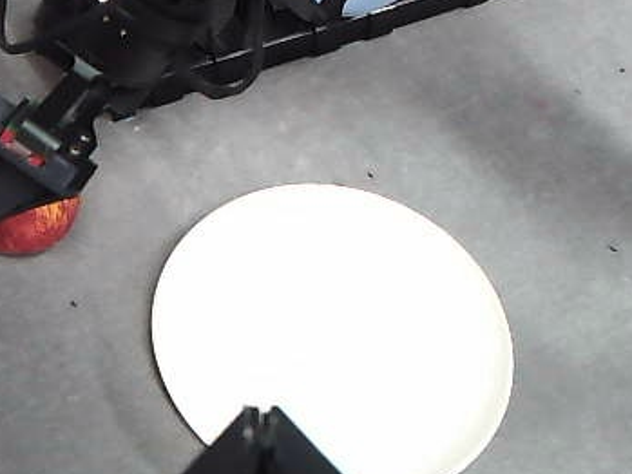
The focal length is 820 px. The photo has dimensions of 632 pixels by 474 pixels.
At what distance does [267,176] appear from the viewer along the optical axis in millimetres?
546

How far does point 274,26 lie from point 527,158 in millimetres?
206

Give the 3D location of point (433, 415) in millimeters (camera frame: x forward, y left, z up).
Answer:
(453, -64, -98)

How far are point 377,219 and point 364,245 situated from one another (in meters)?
0.023

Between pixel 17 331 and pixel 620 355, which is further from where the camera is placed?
pixel 620 355

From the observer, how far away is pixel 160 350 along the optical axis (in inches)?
17.58

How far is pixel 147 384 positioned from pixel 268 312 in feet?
0.269

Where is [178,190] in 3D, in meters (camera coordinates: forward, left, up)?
(0.526, 0.089, 0.030)

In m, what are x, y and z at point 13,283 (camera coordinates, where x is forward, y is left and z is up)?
(0.464, 0.174, -0.027)

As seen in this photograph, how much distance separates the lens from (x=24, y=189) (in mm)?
418

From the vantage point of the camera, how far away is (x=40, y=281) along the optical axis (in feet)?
1.536

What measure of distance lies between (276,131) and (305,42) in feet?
0.269

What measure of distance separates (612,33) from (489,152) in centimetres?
19.1

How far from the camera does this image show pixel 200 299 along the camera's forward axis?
0.471 metres

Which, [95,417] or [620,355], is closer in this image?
[95,417]

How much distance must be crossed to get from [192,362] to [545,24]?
0.427m

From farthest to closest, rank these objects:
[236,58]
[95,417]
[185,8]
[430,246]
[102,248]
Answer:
[236,58] > [430,246] > [102,248] > [95,417] > [185,8]

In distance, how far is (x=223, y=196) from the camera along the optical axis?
1.737 feet

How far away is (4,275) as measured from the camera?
46.5 cm

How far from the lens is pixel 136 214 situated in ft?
1.671

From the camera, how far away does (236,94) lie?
23.00 inches

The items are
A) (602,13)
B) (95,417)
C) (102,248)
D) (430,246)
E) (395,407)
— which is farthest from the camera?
(602,13)

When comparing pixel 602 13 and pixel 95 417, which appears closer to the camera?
pixel 95 417
